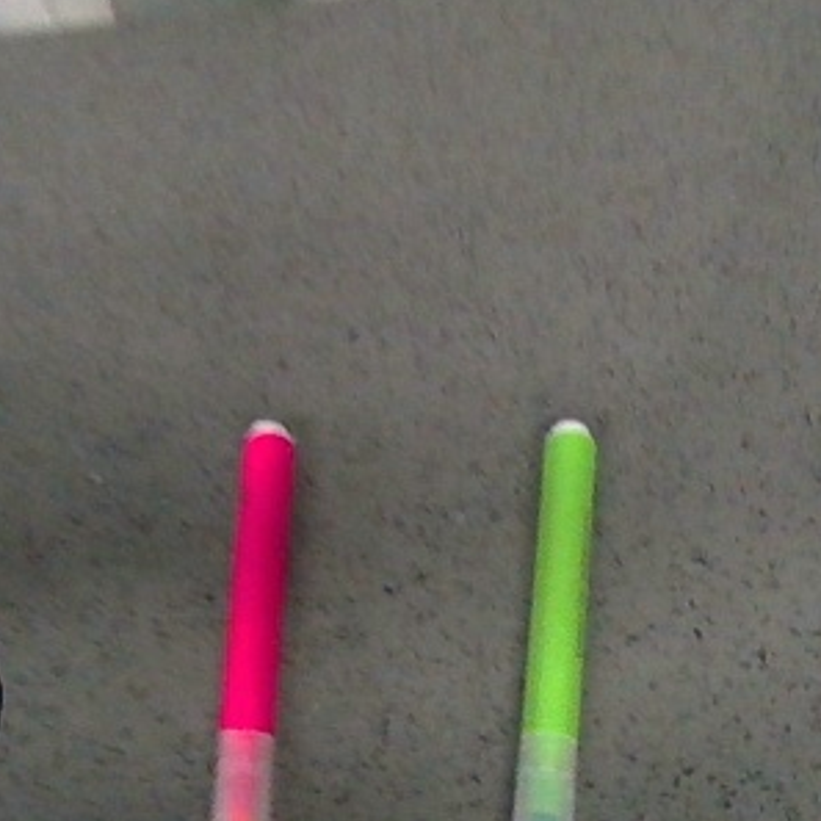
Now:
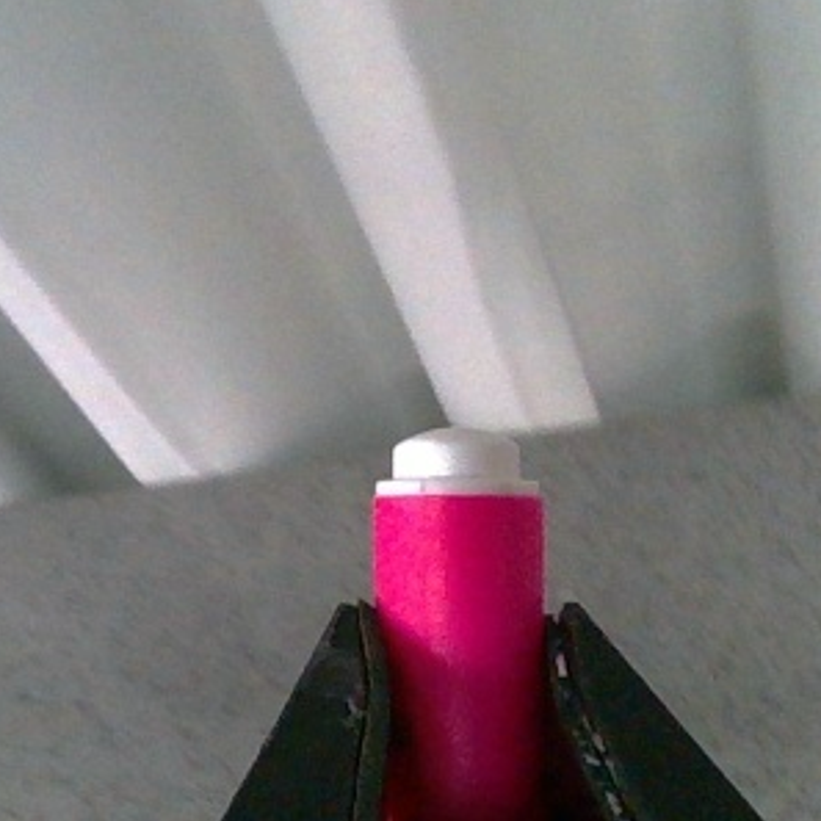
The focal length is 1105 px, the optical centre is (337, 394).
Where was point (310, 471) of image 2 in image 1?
out of view
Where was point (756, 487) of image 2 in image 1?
[227, 74]
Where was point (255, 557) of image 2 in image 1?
out of view
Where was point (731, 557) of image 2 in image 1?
[201, 123]
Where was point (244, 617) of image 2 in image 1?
out of view
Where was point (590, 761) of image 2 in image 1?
on the gripper
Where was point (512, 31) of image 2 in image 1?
out of view
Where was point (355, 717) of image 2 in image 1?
on the gripper
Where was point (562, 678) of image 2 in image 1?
on the gripper
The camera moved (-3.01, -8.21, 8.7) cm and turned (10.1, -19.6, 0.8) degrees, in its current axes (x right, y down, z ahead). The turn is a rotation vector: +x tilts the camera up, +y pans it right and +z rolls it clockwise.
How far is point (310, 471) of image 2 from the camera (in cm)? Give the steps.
In image 1: out of view, so can't triangulate
Estimated depth ≈ 45.0 cm
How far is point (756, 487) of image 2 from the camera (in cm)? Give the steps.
In image 1: (227, 74)
Lens distortion: small
With the camera's turn undone = (227, 74) rotated by (-10.1, 19.6, -0.8) degrees = (606, 272)
Parallax in y = 272 - 487 = -215 px
Pixels from centre = 272 - 394 = -122 px
Depth = (focal length · move down - pixels from centre · move ahead) / parallax = (1105 · (-8.21) - (-122) · 8.7) / (-215) = (-9072.05 - (-1061.4)) / (-215) = -8010.65 / (-215) = 37.3 cm
